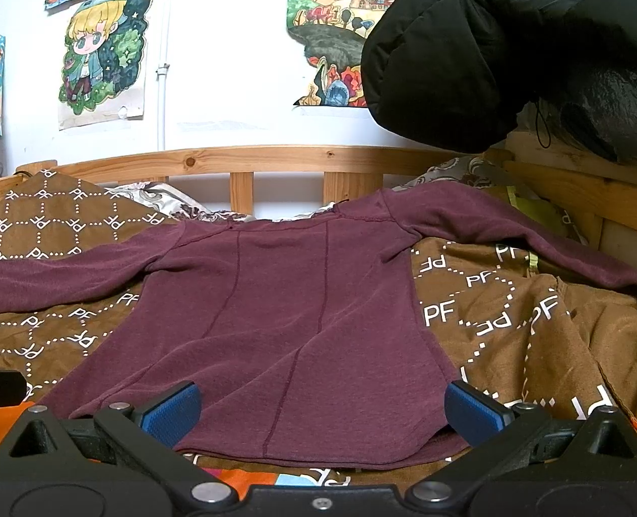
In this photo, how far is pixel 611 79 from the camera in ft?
0.936

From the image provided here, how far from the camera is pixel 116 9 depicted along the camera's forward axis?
0.682 metres

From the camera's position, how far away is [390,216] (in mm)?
537

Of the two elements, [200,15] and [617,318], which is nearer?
[617,318]

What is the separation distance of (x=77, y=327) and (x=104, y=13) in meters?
0.799

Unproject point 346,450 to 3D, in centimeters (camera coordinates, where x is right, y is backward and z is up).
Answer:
(1.9, -23.8, -13.3)

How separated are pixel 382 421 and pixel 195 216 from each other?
0.599 metres

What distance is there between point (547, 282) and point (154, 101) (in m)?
0.836

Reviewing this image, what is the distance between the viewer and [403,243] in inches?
19.20

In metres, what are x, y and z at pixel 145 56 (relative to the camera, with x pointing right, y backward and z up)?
(-0.399, -0.725, 0.480)

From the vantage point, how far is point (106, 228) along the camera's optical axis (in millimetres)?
601

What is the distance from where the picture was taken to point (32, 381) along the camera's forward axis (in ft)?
0.956

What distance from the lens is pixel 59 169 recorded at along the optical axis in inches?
29.08

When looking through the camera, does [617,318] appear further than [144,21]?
No

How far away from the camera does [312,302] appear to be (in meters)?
0.434

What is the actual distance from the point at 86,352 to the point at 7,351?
0.367 feet

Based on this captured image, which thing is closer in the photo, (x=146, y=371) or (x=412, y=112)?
(x=146, y=371)

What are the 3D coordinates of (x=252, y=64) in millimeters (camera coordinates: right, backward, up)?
(-143, -740, 426)

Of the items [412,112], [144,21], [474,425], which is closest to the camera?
[474,425]

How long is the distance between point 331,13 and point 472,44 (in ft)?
1.430

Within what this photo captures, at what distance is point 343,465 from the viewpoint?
22.6 centimetres

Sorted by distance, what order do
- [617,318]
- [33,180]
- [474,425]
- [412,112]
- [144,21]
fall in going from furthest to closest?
[144,21], [33,180], [412,112], [617,318], [474,425]

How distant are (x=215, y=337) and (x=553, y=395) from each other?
295 mm
